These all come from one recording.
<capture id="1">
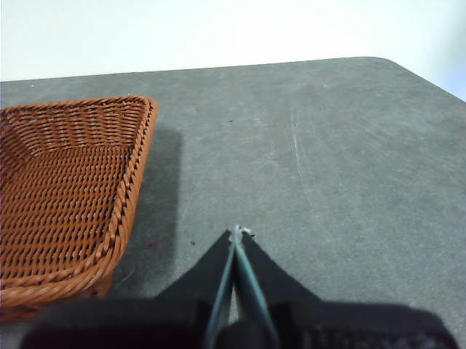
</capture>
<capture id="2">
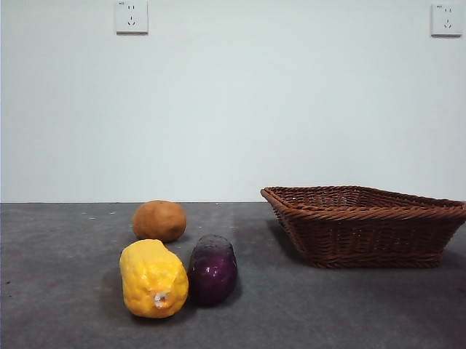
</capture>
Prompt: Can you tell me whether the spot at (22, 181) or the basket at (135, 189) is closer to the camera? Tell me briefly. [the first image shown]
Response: The basket at (135, 189), by the look of it.

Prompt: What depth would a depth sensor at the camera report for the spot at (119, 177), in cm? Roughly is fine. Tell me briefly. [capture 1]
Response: Roughly 35 centimetres from the viewpoint.

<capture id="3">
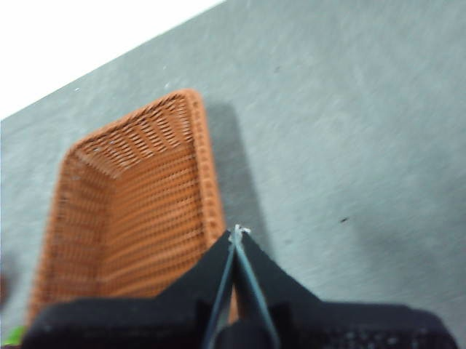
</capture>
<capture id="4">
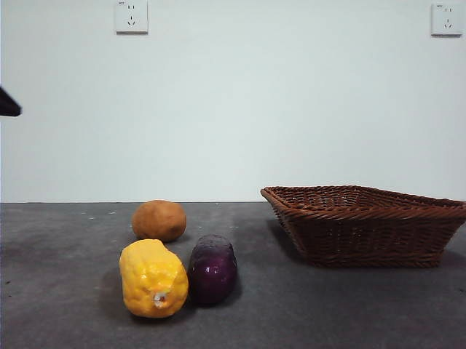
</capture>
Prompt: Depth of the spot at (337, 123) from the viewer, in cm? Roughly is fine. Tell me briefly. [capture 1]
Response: Roughly 48 centimetres from the viewpoint.

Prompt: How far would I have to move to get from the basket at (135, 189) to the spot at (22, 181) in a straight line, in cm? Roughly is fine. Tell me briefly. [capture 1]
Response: Somewhere around 18 centimetres.

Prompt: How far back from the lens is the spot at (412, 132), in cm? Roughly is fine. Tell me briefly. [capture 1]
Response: The camera is 44 centimetres from the spot at (412, 132).

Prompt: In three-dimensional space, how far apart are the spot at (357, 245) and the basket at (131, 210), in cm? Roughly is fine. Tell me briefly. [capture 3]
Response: 24 centimetres

